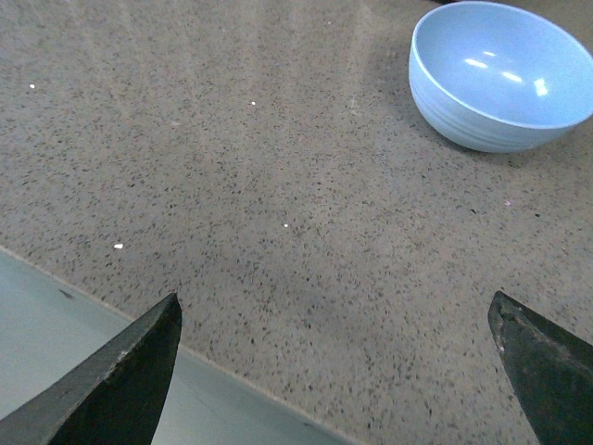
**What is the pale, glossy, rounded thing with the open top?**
It looks like a light blue-white bowl.

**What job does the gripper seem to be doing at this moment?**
It isn't clear, but the open gripper is over the speckled surface holding nothing, perhaps about to reach for something.

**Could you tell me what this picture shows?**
A wrist-camera view shows two dark gripper fingers over a speckled grey-brown surface, with a pale bowl at the upper right and a smooth greyish area at the lower left.

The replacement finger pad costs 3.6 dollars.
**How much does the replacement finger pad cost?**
3.6 dollars

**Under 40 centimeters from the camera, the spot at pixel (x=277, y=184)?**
Yes

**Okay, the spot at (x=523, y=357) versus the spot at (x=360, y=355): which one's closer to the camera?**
spot at (x=523, y=357)

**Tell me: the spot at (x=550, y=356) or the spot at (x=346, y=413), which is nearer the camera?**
spot at (x=550, y=356)

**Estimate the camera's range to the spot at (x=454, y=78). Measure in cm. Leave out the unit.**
32.6

